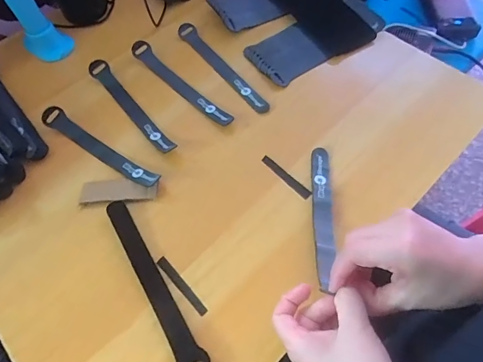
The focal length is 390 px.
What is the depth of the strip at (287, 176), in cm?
44.1
